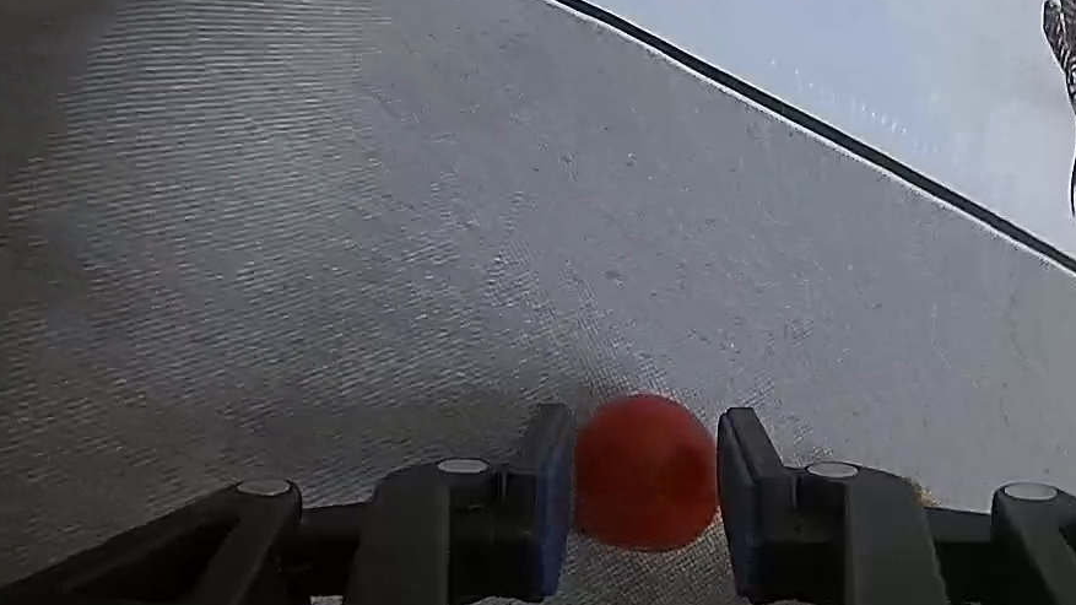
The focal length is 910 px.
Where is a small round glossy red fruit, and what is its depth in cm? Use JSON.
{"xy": [645, 458], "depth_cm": 16.0}
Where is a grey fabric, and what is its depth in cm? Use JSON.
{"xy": [126, 154], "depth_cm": 14.4}
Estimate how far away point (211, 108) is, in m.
0.165
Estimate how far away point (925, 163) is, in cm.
29.6
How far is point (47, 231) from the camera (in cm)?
12.7
